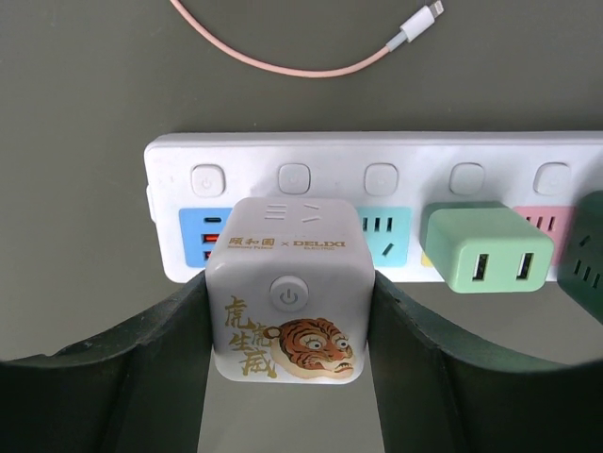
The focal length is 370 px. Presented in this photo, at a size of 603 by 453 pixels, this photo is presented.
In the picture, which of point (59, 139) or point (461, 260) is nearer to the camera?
point (461, 260)

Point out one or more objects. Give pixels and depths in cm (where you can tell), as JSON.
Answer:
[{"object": "white power strip", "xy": [377, 156], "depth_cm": 17.1}, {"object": "white cube adapter", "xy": [287, 284], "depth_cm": 11.9}, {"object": "cable", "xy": [273, 68]}, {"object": "green adapter", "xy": [476, 245], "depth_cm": 14.3}]

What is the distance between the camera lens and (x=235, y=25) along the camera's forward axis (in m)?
0.176

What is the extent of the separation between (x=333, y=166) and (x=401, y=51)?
0.224 ft

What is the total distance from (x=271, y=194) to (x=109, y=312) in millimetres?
147

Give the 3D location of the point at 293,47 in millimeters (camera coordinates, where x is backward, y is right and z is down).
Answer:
(-180, -4, -89)

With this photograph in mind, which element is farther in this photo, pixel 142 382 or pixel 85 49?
pixel 85 49

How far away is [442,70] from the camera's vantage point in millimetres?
184

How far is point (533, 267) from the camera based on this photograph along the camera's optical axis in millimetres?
144

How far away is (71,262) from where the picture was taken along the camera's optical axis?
22.7cm

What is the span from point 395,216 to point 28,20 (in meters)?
0.200

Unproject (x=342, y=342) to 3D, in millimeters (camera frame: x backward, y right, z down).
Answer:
(-129, 14, 39)

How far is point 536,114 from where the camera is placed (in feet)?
0.631

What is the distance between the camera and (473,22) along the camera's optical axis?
0.577 feet

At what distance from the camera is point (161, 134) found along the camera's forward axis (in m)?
0.196

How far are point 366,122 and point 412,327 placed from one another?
13.1 cm

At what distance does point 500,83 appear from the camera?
0.186 m

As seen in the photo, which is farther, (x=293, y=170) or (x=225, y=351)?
(x=293, y=170)
